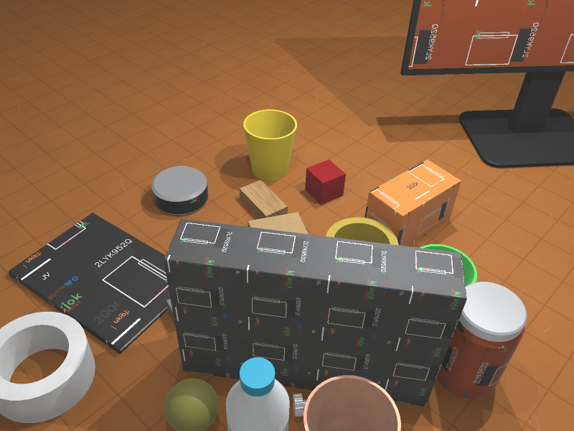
- range to the book at 100,280: 75.0 centimeters
- the box at 414,202 distance from lens: 77.7 centimeters
- closer: the ball at 191,405 or the point at 439,71: the ball at 191,405
- which farther the point at 258,269 or the point at 402,223: the point at 402,223
